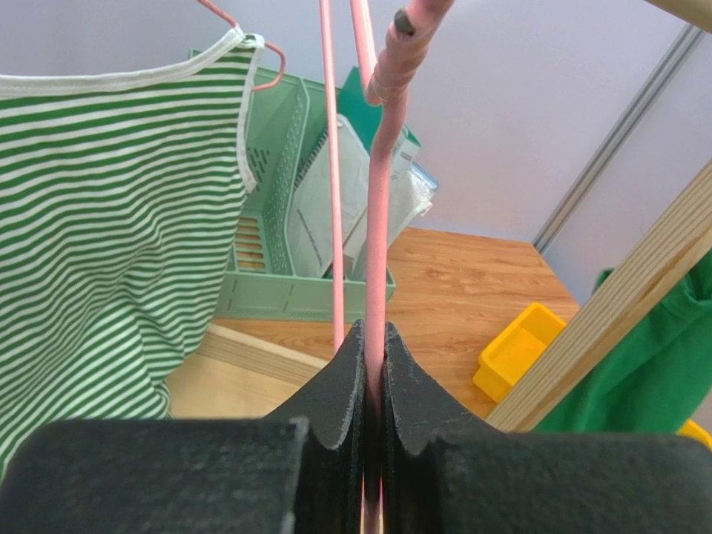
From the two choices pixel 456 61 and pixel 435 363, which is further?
pixel 456 61

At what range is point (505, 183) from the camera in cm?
107.8

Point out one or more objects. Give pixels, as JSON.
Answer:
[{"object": "pink hanger", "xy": [377, 222]}]

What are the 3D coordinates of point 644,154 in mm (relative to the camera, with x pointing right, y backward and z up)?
(620, -1001, 241)

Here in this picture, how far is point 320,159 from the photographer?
749 mm

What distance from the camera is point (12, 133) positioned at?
280 mm

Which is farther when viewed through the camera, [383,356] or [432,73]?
[432,73]

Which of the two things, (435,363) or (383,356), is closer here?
(383,356)

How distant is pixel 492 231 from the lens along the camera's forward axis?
46.04 inches

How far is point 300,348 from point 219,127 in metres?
0.374

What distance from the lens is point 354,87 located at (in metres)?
0.740

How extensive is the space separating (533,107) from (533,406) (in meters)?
0.721

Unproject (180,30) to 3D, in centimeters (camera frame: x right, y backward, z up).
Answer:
(-25.4, -70.8, 34.2)

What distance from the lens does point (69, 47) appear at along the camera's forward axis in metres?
0.686

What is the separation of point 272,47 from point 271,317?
406 mm

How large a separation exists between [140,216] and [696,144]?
1001 millimetres

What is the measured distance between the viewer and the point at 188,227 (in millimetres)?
466

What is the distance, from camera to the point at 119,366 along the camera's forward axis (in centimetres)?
45.0
